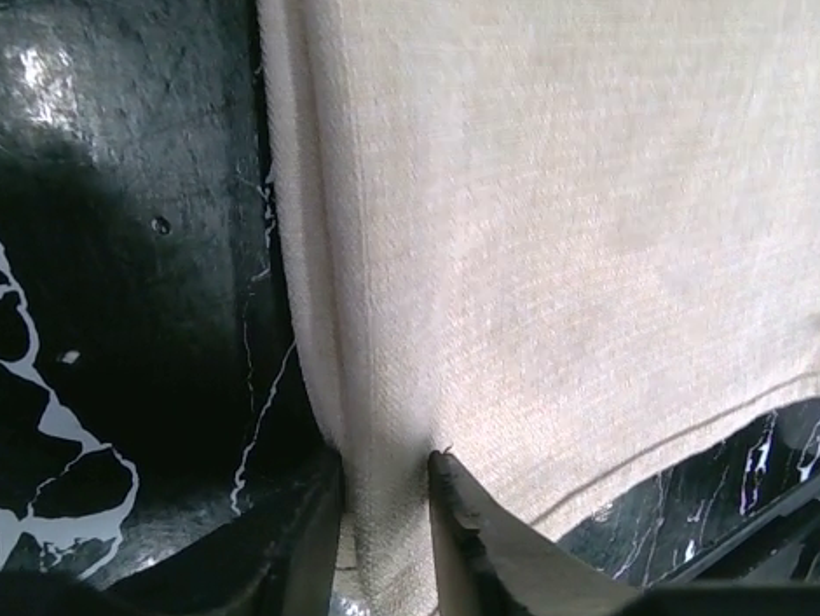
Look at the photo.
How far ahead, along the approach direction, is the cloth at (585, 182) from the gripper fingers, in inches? Approx. 2.3in.
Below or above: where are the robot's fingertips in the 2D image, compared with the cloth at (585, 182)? In the 2D image, the robot's fingertips are below the cloth at (585, 182).
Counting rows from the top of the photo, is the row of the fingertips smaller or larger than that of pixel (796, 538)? The row number is smaller for the fingertips.
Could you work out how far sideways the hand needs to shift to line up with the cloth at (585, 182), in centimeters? I'd say 4.8cm to the right.
